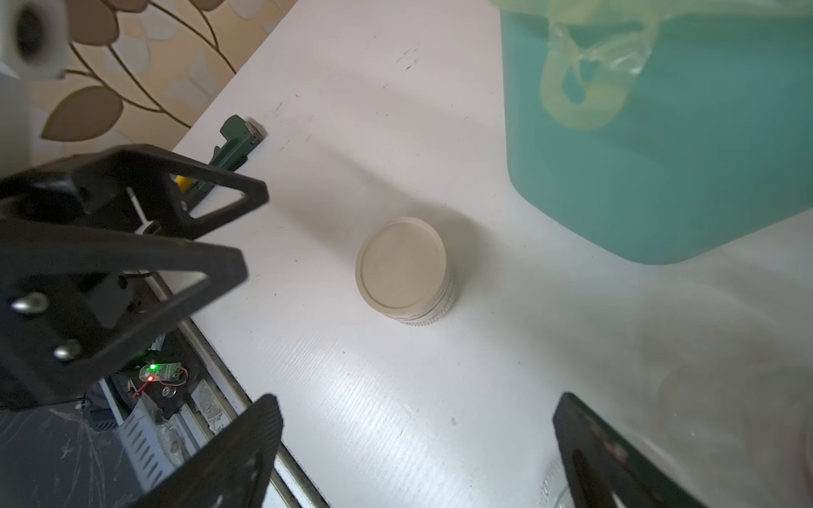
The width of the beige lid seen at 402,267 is 7.5 cm.
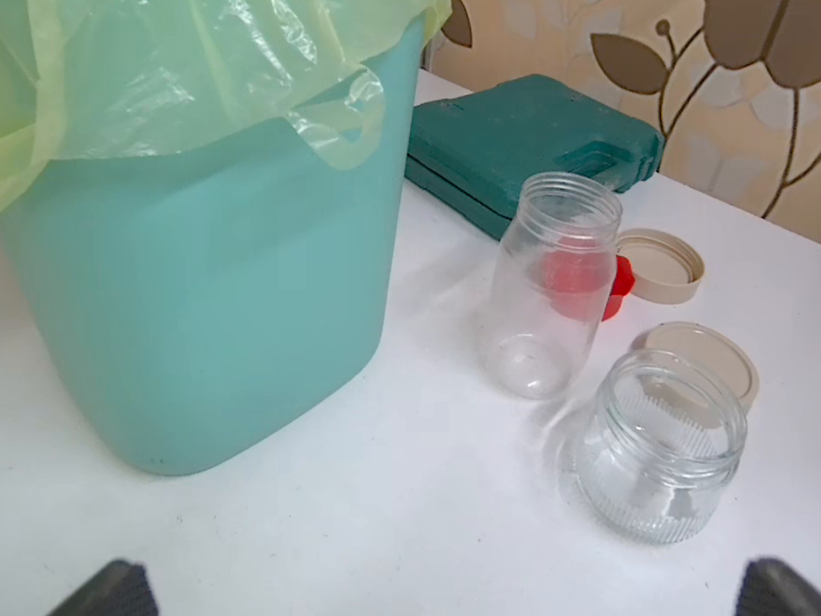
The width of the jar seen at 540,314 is 7.0 cm.
